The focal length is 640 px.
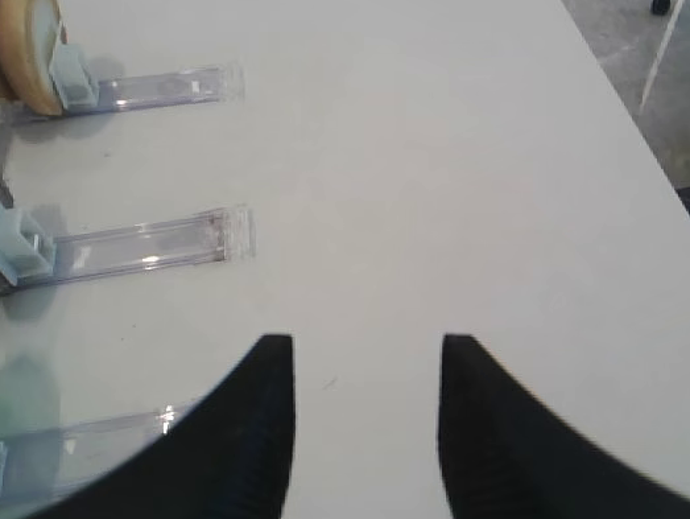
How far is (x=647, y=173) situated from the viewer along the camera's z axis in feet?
1.357

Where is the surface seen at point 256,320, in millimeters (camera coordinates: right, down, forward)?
(-49, 33, 359)

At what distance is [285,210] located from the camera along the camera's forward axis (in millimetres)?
404

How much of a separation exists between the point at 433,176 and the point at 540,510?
36.3 centimetres

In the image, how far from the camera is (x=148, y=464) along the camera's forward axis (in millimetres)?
75

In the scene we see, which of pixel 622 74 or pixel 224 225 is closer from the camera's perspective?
pixel 224 225

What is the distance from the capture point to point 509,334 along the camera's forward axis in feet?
1.141

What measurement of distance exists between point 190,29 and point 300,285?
0.875 ft

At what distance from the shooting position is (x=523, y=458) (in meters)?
0.077

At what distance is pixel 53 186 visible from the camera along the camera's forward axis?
0.421 metres

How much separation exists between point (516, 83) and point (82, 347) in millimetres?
341

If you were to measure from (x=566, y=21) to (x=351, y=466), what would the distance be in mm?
392

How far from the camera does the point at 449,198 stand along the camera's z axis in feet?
1.331

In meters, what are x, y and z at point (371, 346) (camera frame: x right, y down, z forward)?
(0.014, 0.047, 0.346)

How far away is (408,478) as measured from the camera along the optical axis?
1.008 feet

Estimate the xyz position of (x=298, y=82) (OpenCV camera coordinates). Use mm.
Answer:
(-34, -131, 478)

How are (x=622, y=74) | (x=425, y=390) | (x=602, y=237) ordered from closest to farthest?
(x=425, y=390) < (x=602, y=237) < (x=622, y=74)

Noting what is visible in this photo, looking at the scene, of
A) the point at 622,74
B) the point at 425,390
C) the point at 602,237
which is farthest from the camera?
the point at 622,74

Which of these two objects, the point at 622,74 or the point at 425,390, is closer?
the point at 425,390

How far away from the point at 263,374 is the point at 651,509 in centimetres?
5.6

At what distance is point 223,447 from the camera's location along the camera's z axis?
0.079 m

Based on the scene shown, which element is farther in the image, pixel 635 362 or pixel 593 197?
pixel 593 197

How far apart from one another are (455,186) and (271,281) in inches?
5.30
